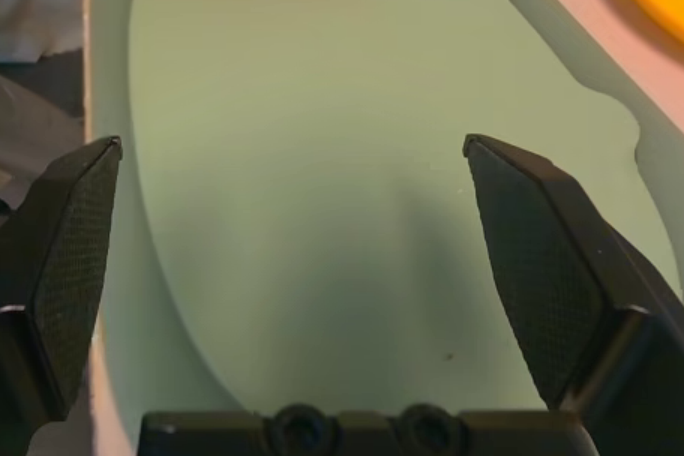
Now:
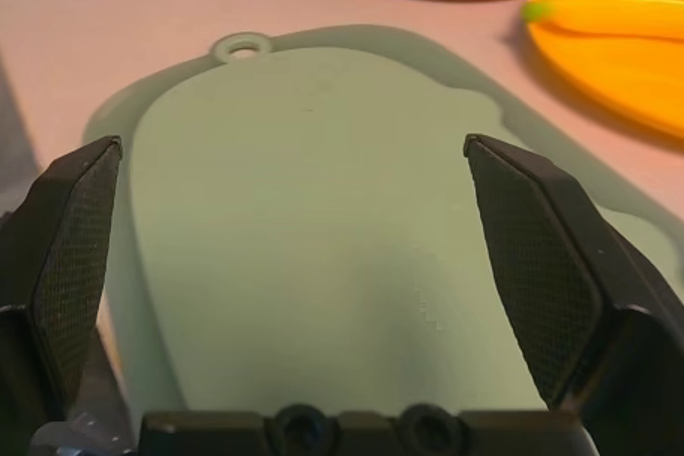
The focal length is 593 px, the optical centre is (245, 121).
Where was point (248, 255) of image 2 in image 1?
[229, 110]
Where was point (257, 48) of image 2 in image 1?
out of view
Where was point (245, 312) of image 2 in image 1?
[207, 160]
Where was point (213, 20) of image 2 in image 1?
out of view
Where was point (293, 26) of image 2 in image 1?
out of view
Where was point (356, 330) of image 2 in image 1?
[307, 200]
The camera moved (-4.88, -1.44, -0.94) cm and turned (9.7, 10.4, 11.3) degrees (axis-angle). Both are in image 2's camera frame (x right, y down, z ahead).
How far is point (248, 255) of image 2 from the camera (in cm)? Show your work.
Match in image 1: (229, 110)
Lens distortion: small
With the camera's turn undone = (229, 110) rotated by (-9.7, -10.4, -11.3) degrees = (127, 226)
Disparity in x = 127 - 248 = -121 px
Pixels from centre = 127 - 245 = -118 px
Depth = (focal length × move right - pixels from centre × move ahead) / disparity = (593 × (-4.88) - (-118) × (-0.94)) / (-121) = (-2893.84 - 110.92) / (-121) = -3004.76 / (-121) = 24.8 cm
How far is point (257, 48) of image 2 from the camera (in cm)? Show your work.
Match in image 1: out of view, so can't triangulate
Depth ≈ 37.7 cm
